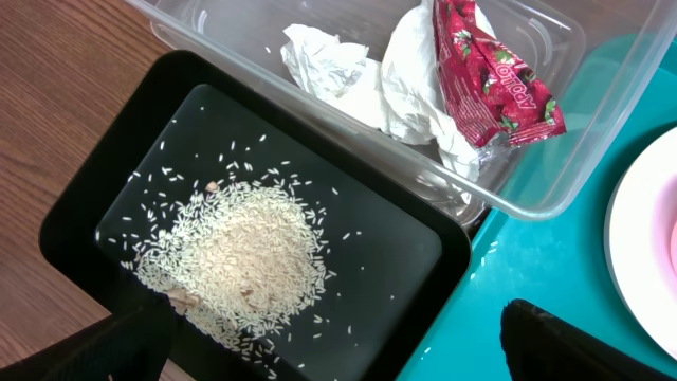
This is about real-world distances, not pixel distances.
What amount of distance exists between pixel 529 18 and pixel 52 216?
1.308ft

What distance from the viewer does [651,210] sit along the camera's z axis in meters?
0.236

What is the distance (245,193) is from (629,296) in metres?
0.286

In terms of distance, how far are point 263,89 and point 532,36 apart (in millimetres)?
215

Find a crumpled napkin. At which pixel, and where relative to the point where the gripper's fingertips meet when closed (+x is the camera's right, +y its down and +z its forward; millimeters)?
[349,85], offset (7, -104, 135)

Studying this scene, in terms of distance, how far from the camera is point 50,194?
0.986ft

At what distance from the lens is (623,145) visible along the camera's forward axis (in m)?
0.256

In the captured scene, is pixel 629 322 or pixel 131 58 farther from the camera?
pixel 131 58

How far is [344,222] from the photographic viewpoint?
26.9cm

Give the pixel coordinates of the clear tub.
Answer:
[550,159]

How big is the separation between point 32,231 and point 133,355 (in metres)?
0.314

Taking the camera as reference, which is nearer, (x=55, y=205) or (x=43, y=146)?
(x=55, y=205)

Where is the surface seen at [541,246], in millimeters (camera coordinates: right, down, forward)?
(150, 41, 255)

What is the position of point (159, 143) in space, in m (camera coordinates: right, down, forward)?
(-0.154, -0.040, 0.291)

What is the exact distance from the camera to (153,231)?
0.928 feet

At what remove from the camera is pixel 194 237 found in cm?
27.8

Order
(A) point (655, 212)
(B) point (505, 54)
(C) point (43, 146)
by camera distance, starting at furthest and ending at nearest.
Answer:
(C) point (43, 146) → (A) point (655, 212) → (B) point (505, 54)

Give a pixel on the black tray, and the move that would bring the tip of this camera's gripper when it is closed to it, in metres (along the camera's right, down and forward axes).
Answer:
(391,243), offset (0.041, 0.007, 0.170)

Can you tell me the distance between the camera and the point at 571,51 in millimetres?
263

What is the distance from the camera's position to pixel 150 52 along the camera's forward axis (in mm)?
306

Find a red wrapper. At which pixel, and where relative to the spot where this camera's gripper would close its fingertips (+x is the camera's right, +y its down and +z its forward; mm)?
(487, 79), offset (91, -102, 114)
